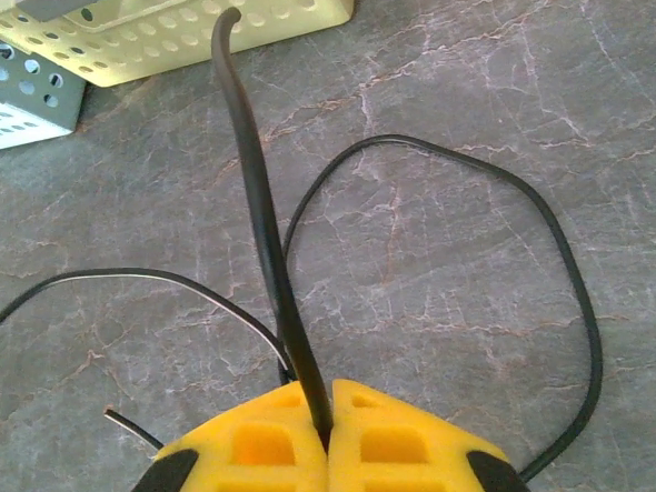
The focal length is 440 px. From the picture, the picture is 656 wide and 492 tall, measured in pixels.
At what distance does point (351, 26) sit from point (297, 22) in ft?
0.089

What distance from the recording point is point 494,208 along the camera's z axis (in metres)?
0.162

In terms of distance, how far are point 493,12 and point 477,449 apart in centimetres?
17.8

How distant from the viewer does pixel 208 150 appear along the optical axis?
9.44 inches

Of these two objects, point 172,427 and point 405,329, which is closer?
point 405,329

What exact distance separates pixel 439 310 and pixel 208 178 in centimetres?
14.2

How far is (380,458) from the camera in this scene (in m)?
0.073

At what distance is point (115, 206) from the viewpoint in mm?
268

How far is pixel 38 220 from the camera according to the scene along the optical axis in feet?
0.999

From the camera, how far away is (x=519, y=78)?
0.168 metres

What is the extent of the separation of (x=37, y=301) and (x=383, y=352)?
0.240m

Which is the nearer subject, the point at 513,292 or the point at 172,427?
the point at 513,292

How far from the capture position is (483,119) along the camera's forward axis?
0.171 meters

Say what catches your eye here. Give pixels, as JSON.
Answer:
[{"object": "black cable", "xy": [262, 232]}]

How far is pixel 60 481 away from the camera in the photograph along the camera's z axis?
0.776ft

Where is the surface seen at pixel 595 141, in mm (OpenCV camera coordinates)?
(94, -37, 151)

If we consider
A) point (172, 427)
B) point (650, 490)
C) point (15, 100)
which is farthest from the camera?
point (15, 100)

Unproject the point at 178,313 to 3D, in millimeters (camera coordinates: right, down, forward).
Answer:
(-77, 35, 224)
